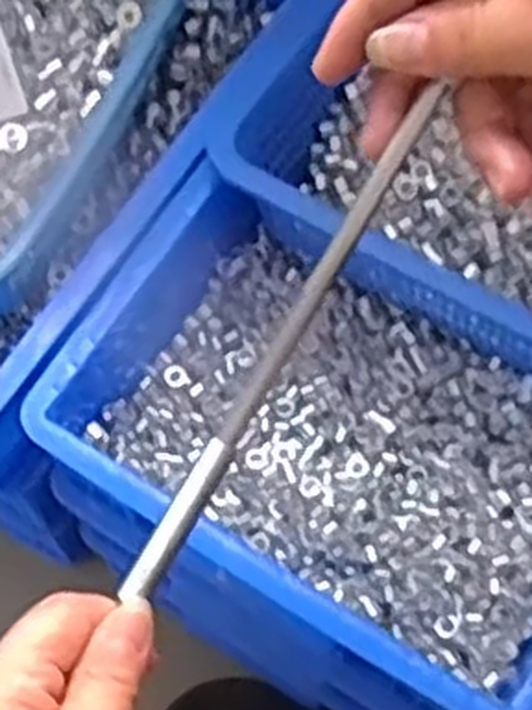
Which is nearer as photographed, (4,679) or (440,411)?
(4,679)

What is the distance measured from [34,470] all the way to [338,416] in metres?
0.188

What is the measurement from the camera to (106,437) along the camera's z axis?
0.679 metres

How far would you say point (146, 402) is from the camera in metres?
0.702

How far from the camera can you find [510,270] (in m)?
0.701

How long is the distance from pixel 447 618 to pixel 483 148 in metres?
0.317

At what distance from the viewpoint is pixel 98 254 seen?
0.649 meters

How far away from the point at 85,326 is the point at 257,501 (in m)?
0.147

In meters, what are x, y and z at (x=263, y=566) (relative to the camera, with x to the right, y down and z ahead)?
(-0.001, 0.108, 0.581)

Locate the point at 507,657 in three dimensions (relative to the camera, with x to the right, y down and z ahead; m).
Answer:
(0.125, 0.158, 0.608)

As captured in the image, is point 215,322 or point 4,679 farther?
point 215,322

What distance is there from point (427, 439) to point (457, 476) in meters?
0.028

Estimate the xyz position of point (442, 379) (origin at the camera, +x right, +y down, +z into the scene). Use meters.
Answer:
(0.103, 0.016, 0.699)

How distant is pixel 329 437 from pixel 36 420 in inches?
7.45

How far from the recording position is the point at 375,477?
2.253 feet

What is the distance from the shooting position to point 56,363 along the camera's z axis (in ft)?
2.026

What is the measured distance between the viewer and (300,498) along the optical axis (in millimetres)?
682

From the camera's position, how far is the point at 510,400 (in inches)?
26.94

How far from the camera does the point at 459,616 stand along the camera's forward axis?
622 millimetres

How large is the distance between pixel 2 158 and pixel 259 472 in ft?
0.817
